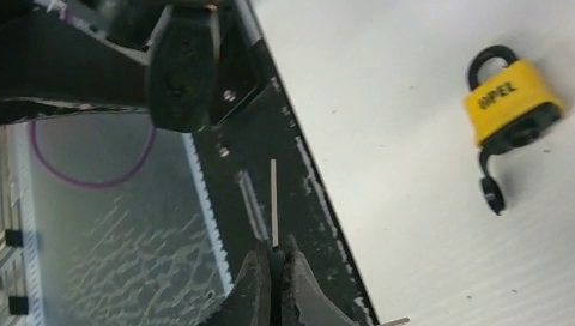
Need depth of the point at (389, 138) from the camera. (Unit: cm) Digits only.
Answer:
38.0
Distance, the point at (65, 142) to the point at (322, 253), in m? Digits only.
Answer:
0.490
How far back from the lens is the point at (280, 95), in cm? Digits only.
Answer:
46.3
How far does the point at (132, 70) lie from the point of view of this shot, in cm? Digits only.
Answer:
22.1
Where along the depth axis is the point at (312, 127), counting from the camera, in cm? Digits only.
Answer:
43.2
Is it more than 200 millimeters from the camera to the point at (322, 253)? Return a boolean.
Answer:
True
